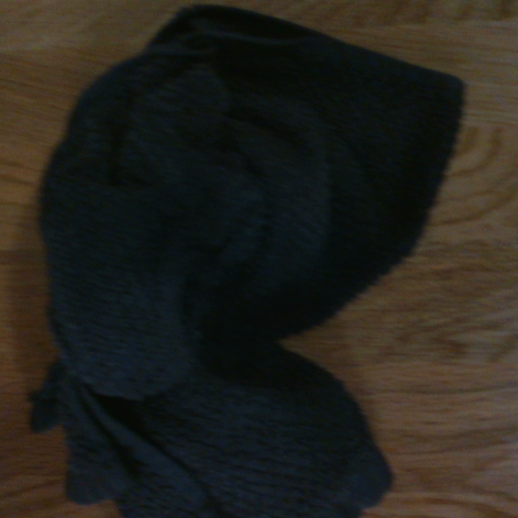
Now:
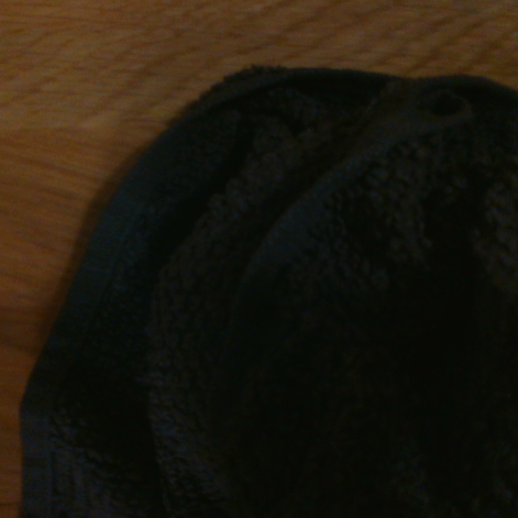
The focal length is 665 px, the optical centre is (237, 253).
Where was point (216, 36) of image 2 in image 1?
out of view
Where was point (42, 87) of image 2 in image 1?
[118, 21]
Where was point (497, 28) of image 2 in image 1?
out of view
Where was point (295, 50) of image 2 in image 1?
out of view
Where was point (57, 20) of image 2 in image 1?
out of view
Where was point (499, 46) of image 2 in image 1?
out of view
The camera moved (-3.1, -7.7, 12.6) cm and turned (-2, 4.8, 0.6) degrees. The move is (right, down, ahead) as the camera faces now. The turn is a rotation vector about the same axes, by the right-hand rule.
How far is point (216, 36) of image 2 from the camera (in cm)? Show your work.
In image 1: out of view, so can't triangulate
Depth by eye: about 19.6 cm
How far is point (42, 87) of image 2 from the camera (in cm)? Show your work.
In image 1: (118, 21)
Lens distortion: small
With the camera's turn undone = (118, 21) rotated by (2, -4.8, -0.6) degrees = (55, -9)
Parallax in y = -9 - 87 = -96 px
Pixels from centre = -9 - 253 = -262 px
Depth = (focal length * move down - pixels from centre * move ahead) / parallax = (665 * (-7.7) - (-262) * 12.6) / (-96) = (-5120.5 - (-3301.2)) / (-96) = -1819.3 / (-96) = 19.0 cm
